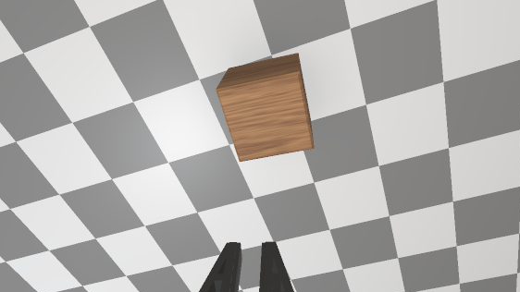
Please check if the fingers are aligned to the surface at (361, 89) within 0.05 meters. Reply YES or NO.
NO
Please check if the fingers are aligned to the cube within 0.03 meters. Reply YES or NO.
YES
Please check if the fingers are aligned to the surface at (184, 125) within 0.02 meters. Reply YES or NO.
NO
